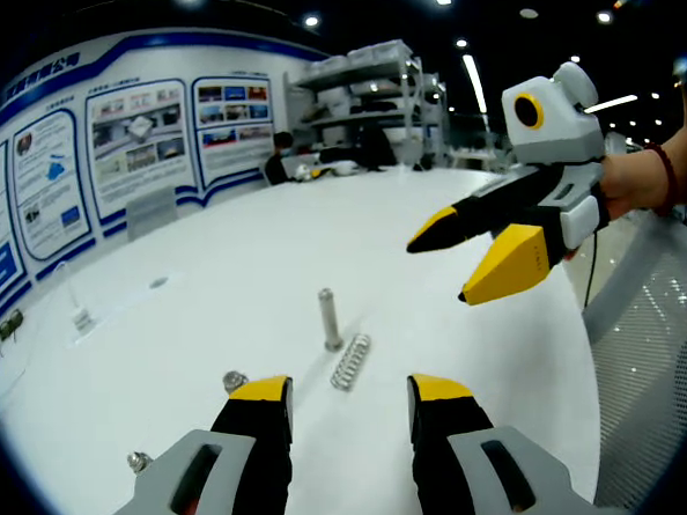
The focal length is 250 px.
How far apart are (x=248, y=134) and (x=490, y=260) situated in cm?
267.2

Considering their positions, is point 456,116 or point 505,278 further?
point 456,116

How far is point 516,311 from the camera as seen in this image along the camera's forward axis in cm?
21.1

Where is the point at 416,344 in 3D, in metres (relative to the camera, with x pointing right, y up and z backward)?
(0.065, -0.076, -0.200)

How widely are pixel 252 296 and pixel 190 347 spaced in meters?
0.106

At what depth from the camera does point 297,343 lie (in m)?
0.216

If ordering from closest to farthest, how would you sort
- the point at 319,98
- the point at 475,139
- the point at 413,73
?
the point at 413,73 → the point at 319,98 → the point at 475,139

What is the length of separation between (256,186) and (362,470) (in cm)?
268.2

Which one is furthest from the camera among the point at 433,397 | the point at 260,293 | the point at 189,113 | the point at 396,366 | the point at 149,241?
the point at 189,113

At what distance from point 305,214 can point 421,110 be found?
9.531 ft

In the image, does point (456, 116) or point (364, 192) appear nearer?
point (364, 192)

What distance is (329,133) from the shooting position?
3040 millimetres

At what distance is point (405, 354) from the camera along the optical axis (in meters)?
0.191

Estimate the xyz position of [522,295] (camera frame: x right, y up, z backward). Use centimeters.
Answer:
(21.2, -4.4, -23.2)

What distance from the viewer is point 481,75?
11.214 feet

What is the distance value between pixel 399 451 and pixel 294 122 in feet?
10.408

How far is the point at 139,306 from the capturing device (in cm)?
28.6

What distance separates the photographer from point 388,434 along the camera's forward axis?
127mm

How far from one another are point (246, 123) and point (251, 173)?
55.1 centimetres

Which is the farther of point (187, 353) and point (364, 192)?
point (364, 192)

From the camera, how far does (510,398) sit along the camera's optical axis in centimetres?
12.8

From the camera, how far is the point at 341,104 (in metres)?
2.304

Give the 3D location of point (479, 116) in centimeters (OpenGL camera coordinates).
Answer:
(307.7, 323.2, -427.5)
